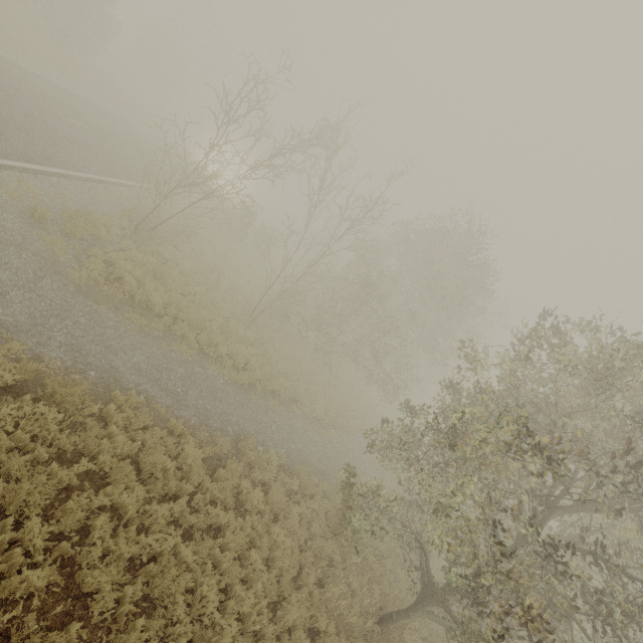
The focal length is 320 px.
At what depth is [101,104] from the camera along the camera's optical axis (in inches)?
884

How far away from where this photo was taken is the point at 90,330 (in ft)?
29.2

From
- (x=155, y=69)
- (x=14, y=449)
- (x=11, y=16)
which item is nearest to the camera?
(x=14, y=449)

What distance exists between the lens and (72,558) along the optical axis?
5.41 meters

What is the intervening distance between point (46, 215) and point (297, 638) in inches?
528

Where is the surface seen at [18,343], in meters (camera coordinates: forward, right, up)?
(6.88, -6.48, -0.46)

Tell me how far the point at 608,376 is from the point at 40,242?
15.1m

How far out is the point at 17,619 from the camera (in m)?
4.50

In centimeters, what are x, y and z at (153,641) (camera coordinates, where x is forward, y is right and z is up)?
(527, -276, -524)

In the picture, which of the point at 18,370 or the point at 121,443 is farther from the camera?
the point at 121,443

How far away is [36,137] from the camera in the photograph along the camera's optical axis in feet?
40.7

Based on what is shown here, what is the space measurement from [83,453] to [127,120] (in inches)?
1076

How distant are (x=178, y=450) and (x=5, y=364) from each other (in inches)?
158

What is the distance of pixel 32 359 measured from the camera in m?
7.08

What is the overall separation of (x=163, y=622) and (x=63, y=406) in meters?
4.41

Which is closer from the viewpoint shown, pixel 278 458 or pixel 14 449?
pixel 14 449

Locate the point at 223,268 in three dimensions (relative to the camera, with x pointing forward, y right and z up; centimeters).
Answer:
(2016, -614, 331)

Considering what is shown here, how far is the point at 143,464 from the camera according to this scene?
24.0 feet

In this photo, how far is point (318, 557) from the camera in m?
9.78

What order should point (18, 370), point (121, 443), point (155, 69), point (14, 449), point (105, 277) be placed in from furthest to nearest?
point (155, 69) > point (105, 277) > point (121, 443) > point (18, 370) > point (14, 449)

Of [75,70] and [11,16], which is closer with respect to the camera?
[11,16]
